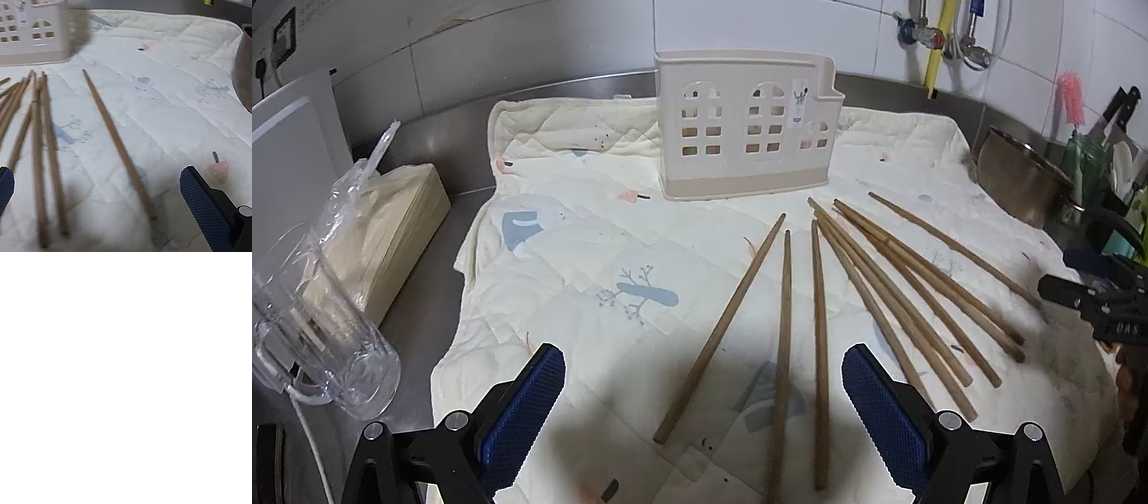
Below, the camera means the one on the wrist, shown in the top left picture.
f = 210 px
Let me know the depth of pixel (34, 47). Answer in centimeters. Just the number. 30.4
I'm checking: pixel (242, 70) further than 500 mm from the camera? no
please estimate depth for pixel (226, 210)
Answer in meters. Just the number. 0.074
